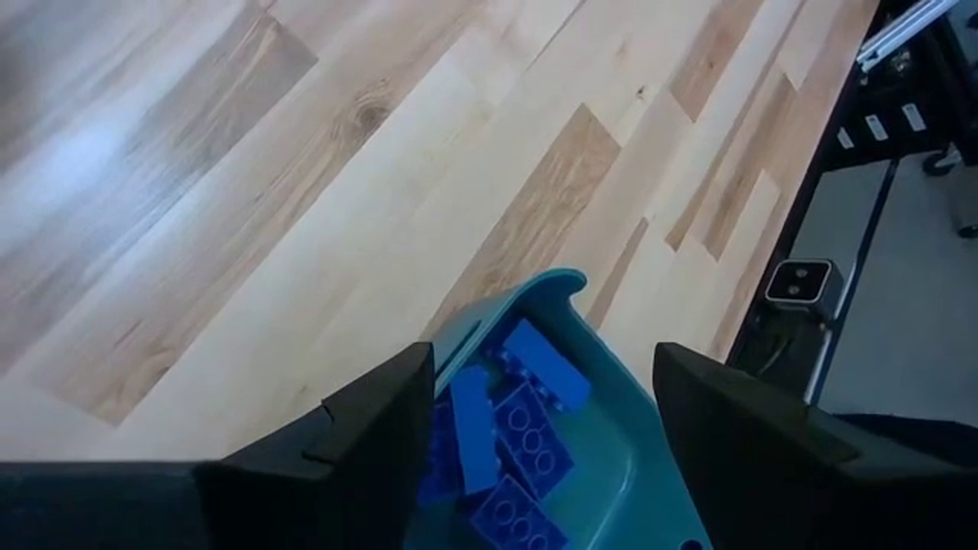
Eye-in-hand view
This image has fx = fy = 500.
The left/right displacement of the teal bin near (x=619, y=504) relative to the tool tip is 7 cm right.
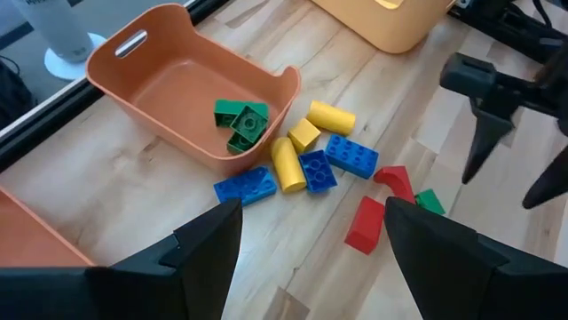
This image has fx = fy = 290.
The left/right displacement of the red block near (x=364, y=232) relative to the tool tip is 7 cm right.
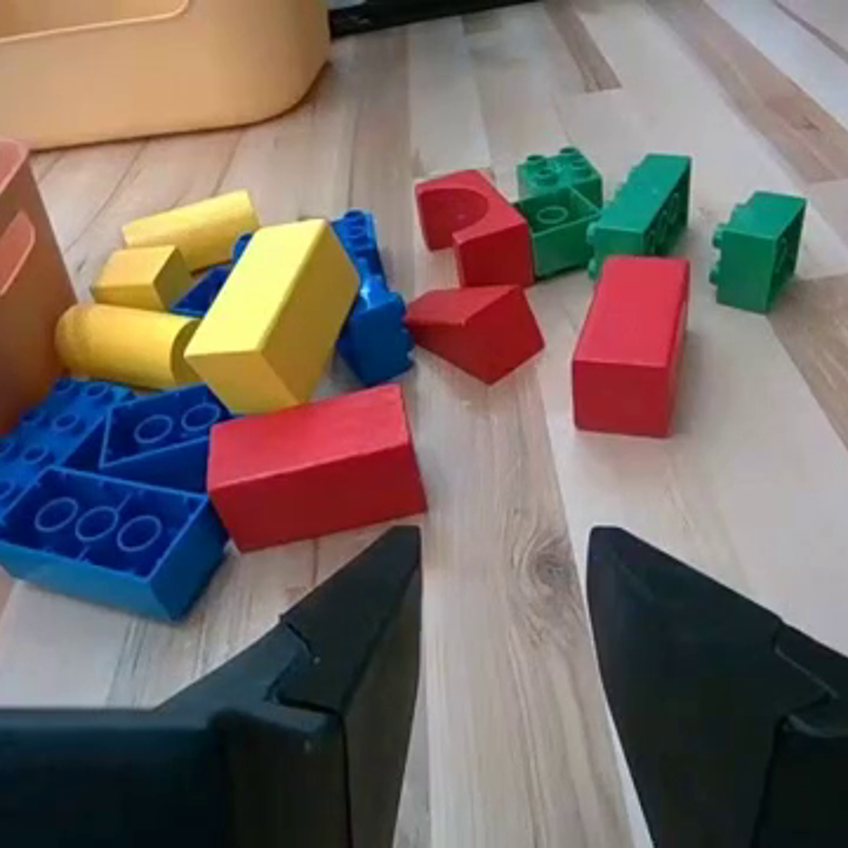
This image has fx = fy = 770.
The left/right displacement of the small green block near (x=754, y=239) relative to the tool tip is 10 cm right.
